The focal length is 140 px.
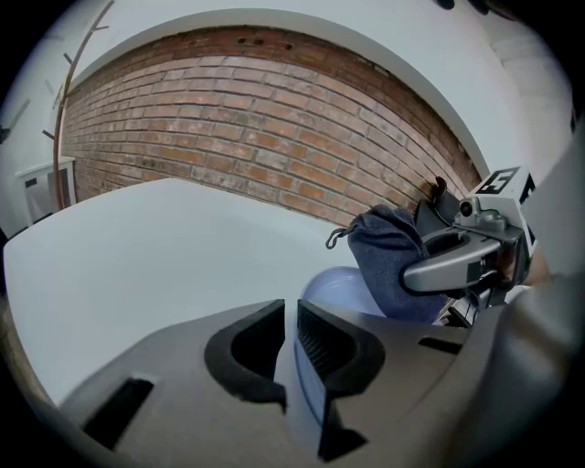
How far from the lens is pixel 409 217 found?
0.10 meters

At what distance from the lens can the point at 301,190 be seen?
1.663 feet

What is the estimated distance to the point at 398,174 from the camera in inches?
18.88

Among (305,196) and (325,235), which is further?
(305,196)

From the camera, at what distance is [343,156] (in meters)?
0.46

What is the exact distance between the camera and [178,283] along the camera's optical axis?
131 mm

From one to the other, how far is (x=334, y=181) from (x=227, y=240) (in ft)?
1.41

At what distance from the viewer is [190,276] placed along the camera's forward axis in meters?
0.15

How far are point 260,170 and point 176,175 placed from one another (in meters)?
0.37

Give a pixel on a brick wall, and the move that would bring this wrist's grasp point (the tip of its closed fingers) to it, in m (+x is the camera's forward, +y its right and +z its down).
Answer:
(256, 137), offset (0.313, -0.137, -0.391)

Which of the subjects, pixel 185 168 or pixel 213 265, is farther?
pixel 185 168

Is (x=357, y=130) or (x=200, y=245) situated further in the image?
(x=357, y=130)

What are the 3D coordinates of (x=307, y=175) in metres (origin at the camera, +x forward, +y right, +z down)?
(0.484, 0.054, -0.212)

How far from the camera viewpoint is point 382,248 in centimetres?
11.5

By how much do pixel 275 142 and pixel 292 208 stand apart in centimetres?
25.5

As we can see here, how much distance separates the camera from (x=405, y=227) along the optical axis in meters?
0.10

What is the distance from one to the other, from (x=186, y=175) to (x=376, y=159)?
2.503 feet

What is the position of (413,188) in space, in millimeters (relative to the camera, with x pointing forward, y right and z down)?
(504, 561, -205)
